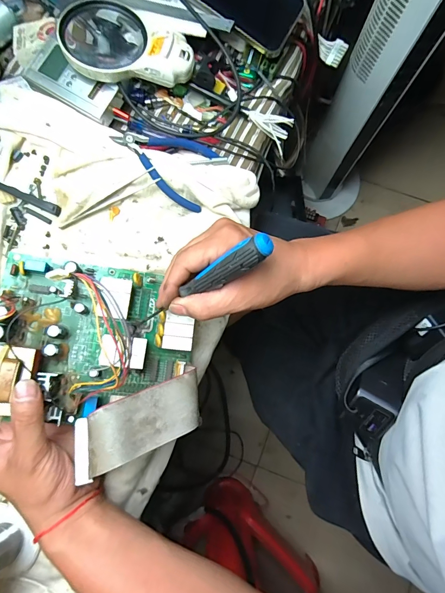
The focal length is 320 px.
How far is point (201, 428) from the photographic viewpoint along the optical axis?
0.936 metres

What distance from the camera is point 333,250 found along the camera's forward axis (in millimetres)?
300

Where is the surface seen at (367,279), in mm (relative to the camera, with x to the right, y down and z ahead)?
(143, -17, 320)

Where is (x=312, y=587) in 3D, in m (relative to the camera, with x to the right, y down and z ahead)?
(0.214, 0.689, 0.768)

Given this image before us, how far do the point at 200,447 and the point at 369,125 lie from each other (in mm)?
942

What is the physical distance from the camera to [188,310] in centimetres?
27.8

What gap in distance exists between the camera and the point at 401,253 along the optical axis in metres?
0.306

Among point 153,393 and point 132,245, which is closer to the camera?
point 153,393

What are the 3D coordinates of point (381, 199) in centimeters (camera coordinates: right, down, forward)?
(52.9, -32.2, 108.0)

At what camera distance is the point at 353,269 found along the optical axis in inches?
11.89

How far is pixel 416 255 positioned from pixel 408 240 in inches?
0.64

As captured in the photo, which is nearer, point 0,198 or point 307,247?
point 307,247

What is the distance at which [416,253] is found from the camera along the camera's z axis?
30.6 centimetres

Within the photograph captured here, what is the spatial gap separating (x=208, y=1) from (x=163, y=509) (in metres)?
1.096

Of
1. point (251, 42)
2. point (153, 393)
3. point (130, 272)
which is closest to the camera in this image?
point (153, 393)

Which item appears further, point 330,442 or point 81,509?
point 330,442

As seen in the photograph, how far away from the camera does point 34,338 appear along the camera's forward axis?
0.312 meters

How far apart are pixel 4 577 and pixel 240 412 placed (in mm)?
726

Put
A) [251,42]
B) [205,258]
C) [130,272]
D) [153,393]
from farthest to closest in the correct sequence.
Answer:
[251,42] → [130,272] → [153,393] → [205,258]

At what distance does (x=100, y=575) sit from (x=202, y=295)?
0.761ft

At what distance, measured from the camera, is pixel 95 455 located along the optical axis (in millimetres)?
277

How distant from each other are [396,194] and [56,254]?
3.581 feet

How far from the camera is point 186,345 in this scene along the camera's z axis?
0.329 meters
